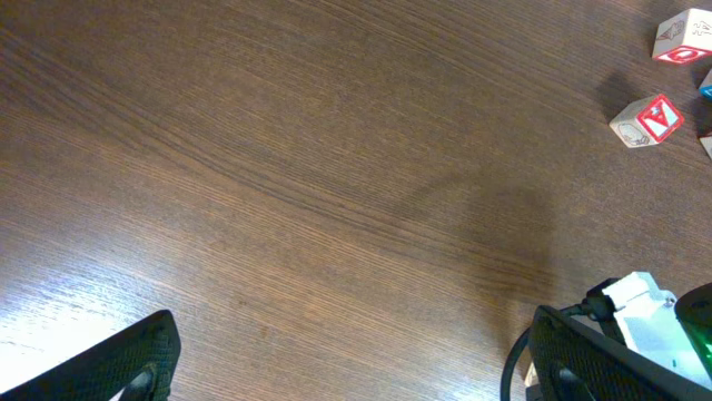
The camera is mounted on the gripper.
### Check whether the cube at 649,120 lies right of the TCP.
yes

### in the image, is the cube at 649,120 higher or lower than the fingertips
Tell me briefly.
In the image, the cube at 649,120 appears higher than the fingertips.

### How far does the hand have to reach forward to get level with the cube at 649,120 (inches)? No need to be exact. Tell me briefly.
Along the tool axis, the cube at 649,120 sits beyond the tool tip by 9 in.

